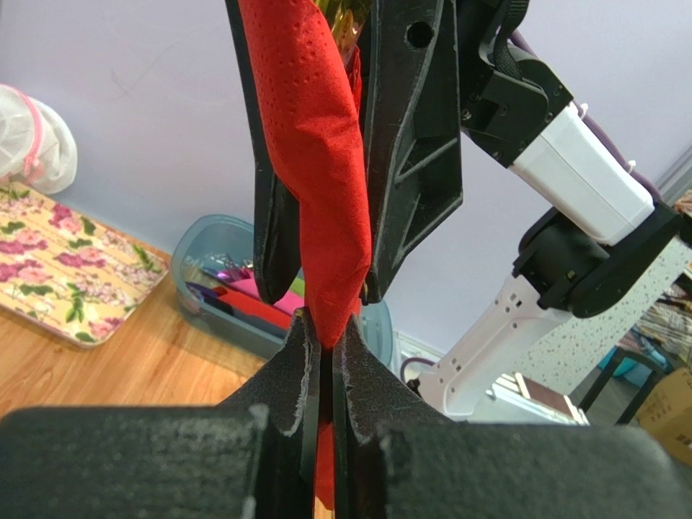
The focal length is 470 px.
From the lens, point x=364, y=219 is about 4.0 inches away.
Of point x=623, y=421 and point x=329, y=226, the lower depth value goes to point x=329, y=226.
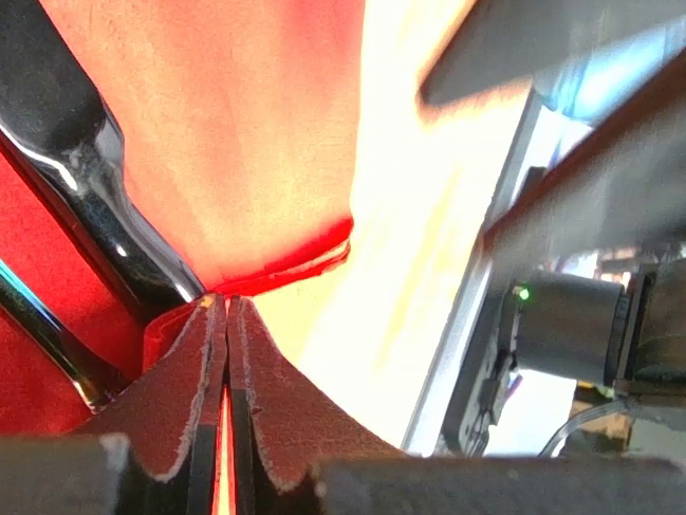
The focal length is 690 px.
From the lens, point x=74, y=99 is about 4.4 inches away.
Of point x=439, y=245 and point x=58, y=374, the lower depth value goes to point x=58, y=374.
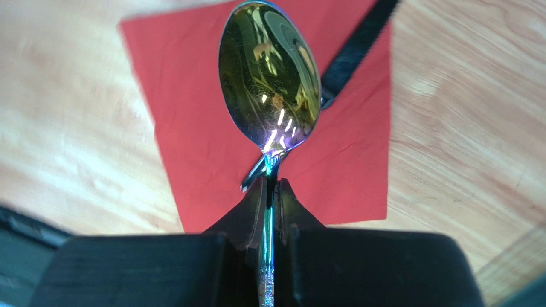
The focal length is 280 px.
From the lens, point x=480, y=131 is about 8.7 inches away.
